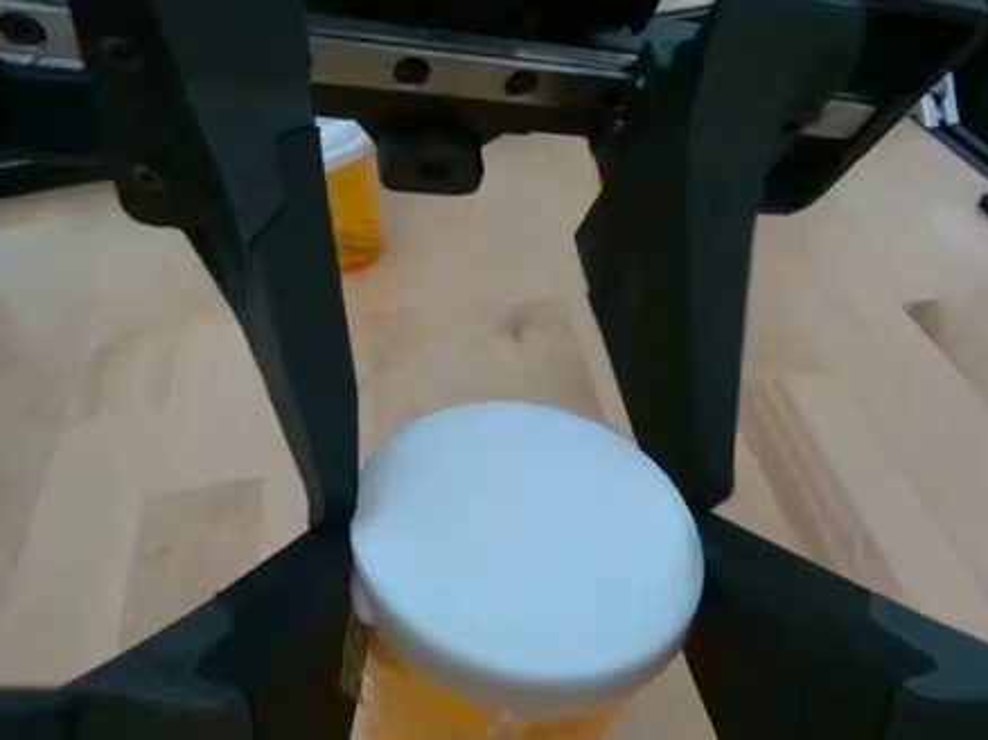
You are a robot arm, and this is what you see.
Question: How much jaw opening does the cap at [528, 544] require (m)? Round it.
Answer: 0.04 meters.

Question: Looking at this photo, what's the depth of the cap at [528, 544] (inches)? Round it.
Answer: 4 inches.

